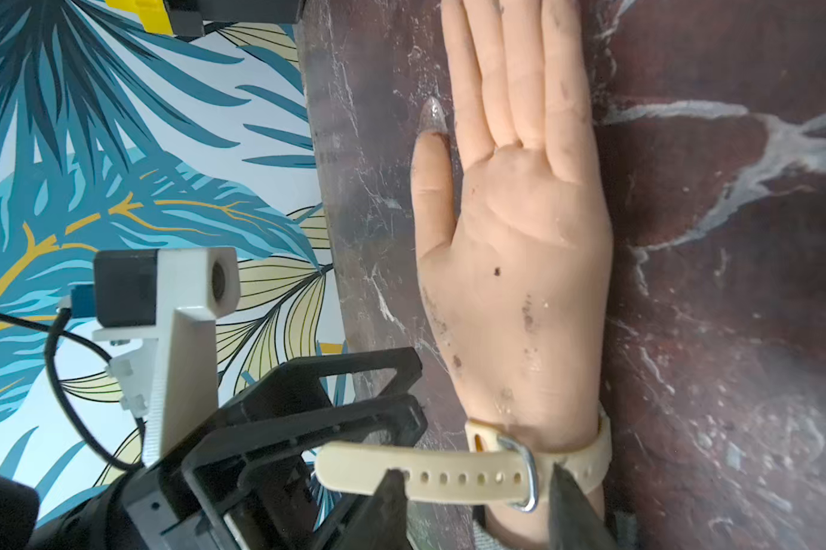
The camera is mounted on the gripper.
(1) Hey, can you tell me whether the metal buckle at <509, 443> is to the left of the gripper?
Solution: No.
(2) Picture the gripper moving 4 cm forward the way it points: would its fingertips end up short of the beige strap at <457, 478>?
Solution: No.
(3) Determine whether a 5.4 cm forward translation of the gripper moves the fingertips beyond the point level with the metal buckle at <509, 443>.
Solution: Yes.
